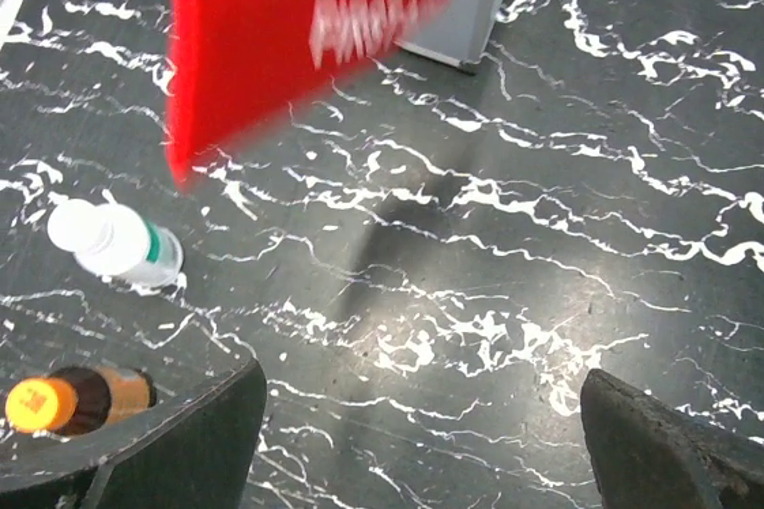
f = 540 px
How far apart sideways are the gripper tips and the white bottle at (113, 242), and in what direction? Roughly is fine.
About 19 cm to the left.

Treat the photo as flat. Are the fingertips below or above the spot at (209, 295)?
The fingertips appear below the spot at (209, 295) in the photo.

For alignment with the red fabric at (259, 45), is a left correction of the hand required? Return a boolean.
True

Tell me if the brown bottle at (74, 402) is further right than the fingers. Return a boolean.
False

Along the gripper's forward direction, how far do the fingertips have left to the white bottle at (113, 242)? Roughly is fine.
Something like 15 cm.

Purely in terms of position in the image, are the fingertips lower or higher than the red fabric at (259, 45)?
In the image, the fingertips appear lower than the red fabric at (259, 45).

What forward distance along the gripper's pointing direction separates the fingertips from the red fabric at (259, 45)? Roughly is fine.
I'd say 6 cm.

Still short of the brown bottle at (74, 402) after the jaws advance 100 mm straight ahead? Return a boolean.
False

